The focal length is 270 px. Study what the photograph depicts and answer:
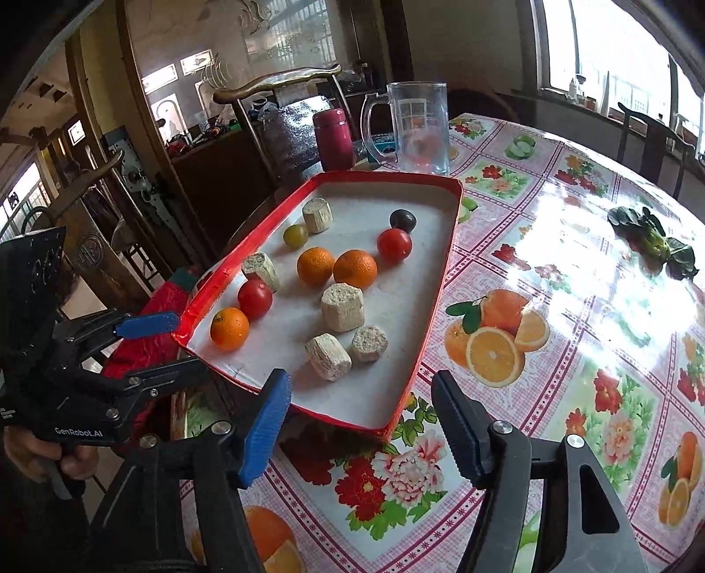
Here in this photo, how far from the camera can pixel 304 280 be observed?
24.0 cm

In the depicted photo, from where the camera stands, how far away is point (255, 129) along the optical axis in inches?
23.54

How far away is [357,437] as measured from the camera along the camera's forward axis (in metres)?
0.15

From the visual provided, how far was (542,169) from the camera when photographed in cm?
32.5

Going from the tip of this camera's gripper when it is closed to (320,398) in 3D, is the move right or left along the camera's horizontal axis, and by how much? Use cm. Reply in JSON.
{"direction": "left", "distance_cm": 2.8}

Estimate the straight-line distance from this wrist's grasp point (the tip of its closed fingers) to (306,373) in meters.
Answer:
0.07

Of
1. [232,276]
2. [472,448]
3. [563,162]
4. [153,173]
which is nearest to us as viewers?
[472,448]

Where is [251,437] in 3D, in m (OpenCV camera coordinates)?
(-0.033, 0.041, 0.071)

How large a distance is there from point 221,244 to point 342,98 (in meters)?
0.85

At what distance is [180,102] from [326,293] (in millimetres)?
5458

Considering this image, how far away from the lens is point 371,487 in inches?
5.20

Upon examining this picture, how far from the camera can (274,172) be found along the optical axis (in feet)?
2.22

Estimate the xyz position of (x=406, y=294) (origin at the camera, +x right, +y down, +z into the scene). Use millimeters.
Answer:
(39, -7, 222)

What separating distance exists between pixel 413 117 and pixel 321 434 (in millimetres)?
365

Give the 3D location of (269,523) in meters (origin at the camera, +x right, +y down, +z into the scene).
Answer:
(-0.056, 0.137, 0.120)

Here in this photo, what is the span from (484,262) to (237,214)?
3.818ft

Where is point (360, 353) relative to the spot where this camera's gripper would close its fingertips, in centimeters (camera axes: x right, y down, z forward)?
(-0.1, -0.3, 4.7)

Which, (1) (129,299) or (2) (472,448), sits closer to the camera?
(2) (472,448)

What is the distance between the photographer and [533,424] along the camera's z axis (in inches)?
5.35

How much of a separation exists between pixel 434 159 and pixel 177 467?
1.317 ft

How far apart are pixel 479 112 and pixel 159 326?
72.94 inches

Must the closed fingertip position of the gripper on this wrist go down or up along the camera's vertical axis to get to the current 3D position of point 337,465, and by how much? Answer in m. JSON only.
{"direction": "down", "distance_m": 0.062}

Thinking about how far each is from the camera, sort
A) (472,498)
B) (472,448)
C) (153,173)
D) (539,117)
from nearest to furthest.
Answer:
(472,448)
(472,498)
(153,173)
(539,117)

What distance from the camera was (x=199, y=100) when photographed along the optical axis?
3164 mm

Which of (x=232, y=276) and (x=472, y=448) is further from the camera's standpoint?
(x=232, y=276)

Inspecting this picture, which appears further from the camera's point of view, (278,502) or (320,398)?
(320,398)

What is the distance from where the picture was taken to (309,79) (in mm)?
617
